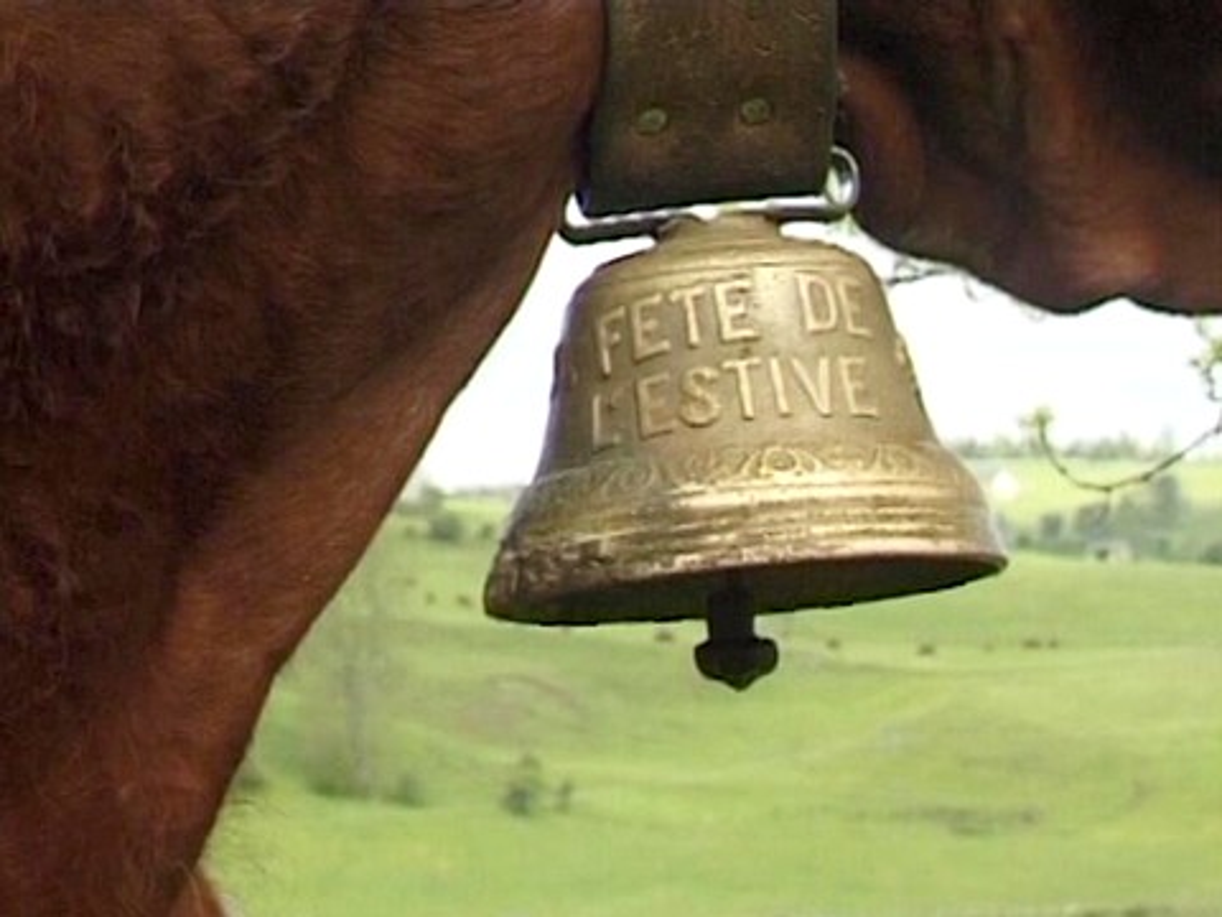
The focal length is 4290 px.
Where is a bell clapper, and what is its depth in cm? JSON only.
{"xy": [734, 640], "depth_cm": 136.0}
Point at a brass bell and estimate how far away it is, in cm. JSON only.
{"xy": [737, 449], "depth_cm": 129.9}
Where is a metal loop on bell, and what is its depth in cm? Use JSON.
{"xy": [772, 207], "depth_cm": 132.2}
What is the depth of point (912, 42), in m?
1.311
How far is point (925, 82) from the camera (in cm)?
132.4
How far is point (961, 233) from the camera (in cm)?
137.1
